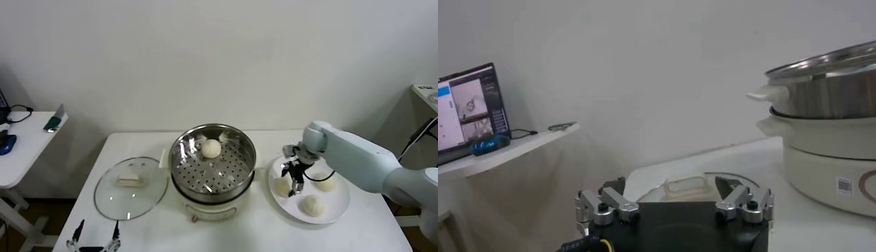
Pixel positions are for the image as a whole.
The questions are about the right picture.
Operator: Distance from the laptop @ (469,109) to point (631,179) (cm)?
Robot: 58.4
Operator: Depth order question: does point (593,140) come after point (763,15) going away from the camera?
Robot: Yes
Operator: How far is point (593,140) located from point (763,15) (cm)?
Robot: 67.1
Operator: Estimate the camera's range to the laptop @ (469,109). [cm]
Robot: 73.4
